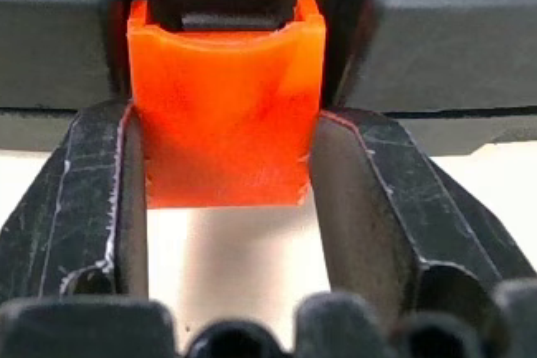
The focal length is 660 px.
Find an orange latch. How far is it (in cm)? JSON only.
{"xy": [225, 99], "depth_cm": 10.0}
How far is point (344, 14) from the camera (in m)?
0.097
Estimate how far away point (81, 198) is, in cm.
7.3
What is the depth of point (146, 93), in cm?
10.1
